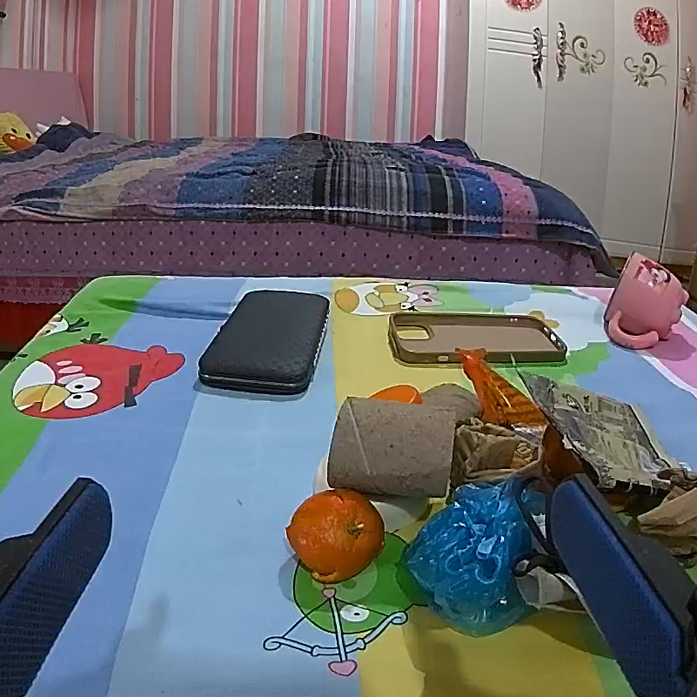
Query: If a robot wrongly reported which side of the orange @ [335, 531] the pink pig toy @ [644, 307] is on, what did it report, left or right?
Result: left
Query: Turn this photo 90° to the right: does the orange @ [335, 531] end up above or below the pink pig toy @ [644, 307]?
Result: above
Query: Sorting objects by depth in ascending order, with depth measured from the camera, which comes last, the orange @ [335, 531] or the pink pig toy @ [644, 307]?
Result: the pink pig toy
